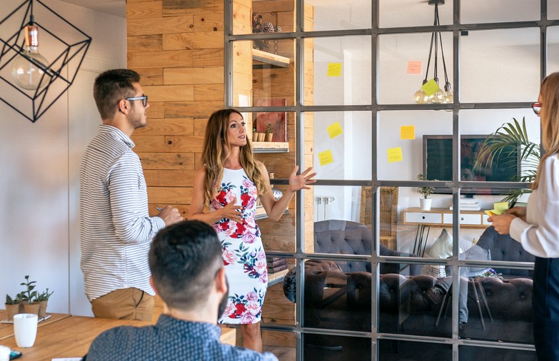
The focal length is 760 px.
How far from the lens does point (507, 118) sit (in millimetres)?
3776

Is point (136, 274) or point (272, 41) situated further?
point (272, 41)

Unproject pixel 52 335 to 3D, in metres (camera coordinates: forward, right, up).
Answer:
(2.37, -0.72, -0.49)

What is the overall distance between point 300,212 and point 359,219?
325mm

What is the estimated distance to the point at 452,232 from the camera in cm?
385

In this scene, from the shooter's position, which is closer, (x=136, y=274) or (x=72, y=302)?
(x=136, y=274)

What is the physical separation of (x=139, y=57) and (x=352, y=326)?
6.45 ft

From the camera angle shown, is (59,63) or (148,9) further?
(59,63)

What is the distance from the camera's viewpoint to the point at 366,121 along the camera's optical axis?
399 centimetres

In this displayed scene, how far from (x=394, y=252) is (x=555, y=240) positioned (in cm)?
153

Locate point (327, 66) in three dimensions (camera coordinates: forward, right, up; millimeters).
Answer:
(4055, 254, 606)

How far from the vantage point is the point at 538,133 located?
12.3ft

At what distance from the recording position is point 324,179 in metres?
4.07

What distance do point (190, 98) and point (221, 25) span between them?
44 cm

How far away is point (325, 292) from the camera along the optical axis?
13.4 ft

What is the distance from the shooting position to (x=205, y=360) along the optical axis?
1.36 metres

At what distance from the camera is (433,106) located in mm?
3863

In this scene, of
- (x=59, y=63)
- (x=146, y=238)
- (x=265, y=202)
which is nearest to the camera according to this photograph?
(x=146, y=238)

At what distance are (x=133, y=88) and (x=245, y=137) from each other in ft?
2.65

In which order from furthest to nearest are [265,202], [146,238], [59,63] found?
[59,63] → [265,202] → [146,238]

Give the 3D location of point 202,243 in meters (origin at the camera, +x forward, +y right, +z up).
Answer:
(1.50, -0.15, -0.13)

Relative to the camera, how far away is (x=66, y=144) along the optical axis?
5655 mm

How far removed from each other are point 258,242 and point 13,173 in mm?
2283
